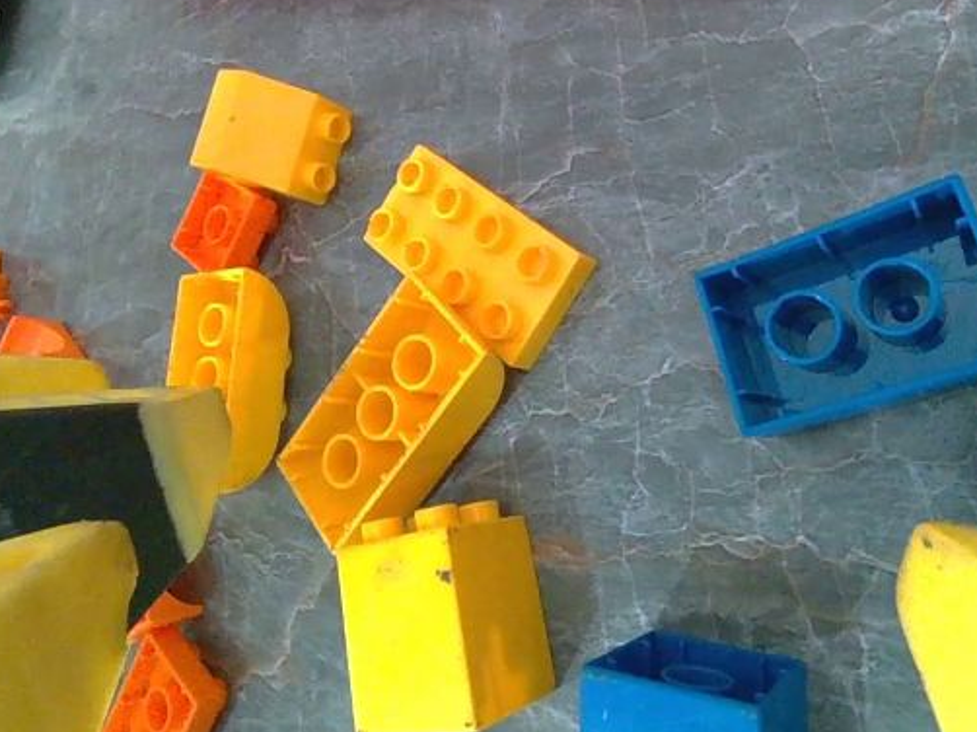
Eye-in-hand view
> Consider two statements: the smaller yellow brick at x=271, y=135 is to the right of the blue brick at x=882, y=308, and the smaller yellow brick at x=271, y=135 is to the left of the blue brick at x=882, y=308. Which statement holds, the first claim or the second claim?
the second claim
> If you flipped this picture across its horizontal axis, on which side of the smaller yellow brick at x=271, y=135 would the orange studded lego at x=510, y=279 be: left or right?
right
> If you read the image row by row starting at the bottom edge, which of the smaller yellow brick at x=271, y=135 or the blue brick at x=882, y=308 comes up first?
the blue brick
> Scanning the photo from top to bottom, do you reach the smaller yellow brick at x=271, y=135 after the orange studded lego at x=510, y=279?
no
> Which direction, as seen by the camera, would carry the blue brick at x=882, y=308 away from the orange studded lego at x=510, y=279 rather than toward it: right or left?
right
